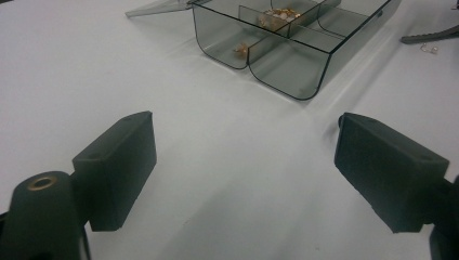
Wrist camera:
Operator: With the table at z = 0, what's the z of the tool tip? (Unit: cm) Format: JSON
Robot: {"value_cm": 3.5}
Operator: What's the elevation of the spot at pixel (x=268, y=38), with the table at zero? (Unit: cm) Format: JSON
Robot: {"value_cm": 4.1}
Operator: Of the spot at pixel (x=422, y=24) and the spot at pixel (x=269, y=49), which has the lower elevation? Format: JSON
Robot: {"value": "spot at pixel (x=422, y=24)"}
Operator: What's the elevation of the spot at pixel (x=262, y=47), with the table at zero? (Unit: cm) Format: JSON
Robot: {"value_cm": 3.3}
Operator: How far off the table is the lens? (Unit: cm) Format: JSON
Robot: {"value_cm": 11.9}
